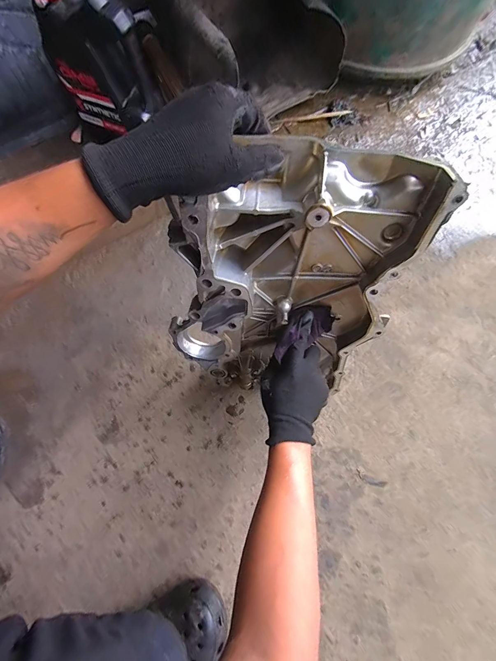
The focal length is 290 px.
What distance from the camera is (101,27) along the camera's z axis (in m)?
0.54

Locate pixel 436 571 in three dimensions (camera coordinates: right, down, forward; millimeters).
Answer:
(307, 391, 476)

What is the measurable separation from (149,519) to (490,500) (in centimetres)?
58.3

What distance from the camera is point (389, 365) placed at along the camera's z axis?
1.916 ft

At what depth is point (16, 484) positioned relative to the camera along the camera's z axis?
0.51m

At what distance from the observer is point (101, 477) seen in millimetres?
517

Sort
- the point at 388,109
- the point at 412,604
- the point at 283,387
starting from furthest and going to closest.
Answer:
the point at 388,109, the point at 412,604, the point at 283,387

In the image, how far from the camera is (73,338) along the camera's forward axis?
0.60 meters

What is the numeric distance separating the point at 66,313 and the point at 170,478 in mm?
403

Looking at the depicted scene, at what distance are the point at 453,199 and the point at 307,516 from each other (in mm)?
342

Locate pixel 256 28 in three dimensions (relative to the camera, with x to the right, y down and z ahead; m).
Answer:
(0.024, -0.871, 0.845)

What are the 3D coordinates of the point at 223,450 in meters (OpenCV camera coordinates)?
(-0.044, 0.216, 0.528)

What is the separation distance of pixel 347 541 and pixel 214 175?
22.47 inches

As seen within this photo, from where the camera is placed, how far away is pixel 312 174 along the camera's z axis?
11.49 inches

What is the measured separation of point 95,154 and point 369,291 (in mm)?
295

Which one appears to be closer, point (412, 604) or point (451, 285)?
point (412, 604)

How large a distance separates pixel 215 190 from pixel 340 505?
526mm

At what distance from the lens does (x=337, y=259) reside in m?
0.35

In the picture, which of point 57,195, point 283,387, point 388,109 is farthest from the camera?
point 388,109

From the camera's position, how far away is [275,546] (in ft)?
0.98

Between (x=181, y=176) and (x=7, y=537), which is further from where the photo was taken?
(x=7, y=537)

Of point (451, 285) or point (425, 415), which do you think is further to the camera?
point (451, 285)

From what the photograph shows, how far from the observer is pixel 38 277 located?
0.782 ft
